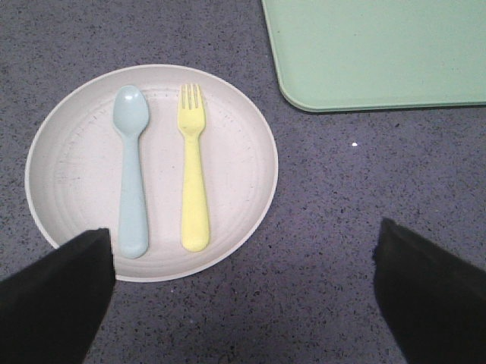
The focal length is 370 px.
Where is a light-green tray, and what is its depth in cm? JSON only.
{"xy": [348, 54], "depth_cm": 41.5}
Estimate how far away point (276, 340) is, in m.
0.272
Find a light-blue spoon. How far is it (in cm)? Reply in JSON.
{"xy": [130, 109], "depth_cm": 34.2}
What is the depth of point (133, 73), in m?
0.349
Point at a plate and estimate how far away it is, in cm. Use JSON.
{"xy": [73, 168], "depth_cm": 32.1}
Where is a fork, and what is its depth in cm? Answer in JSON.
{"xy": [191, 117], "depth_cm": 35.1}
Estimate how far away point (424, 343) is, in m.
0.080
